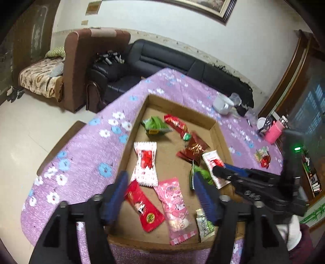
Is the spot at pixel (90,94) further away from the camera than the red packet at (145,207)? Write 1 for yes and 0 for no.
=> 1
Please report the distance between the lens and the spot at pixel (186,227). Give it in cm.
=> It's about 13.4 centimeters away.
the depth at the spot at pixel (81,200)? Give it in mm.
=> Its depth is about 121 millimeters.
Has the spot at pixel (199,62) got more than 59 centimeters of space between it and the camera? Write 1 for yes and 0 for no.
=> 1
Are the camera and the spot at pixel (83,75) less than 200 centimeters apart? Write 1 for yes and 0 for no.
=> 1
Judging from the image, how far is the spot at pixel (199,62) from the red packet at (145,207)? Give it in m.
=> Just about 1.620 meters.
